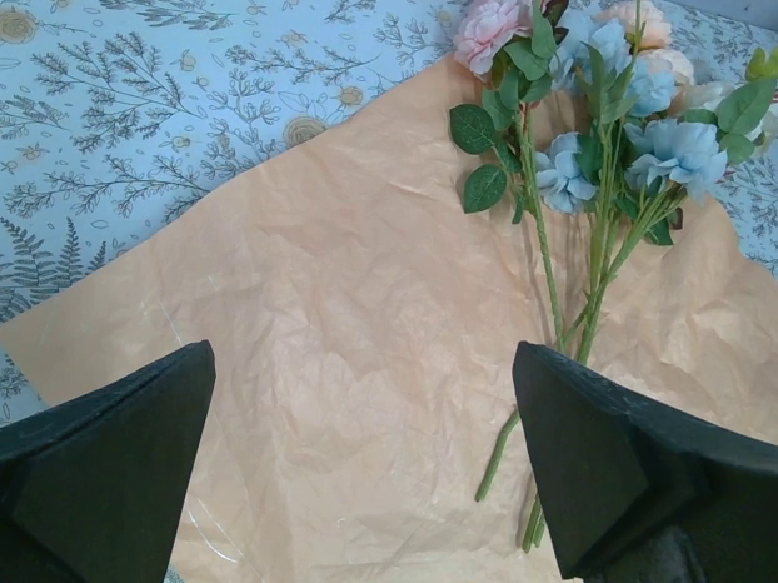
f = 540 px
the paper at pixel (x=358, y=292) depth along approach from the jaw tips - 16.5 cm.
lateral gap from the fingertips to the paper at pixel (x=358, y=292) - Left by 0.7 cm.
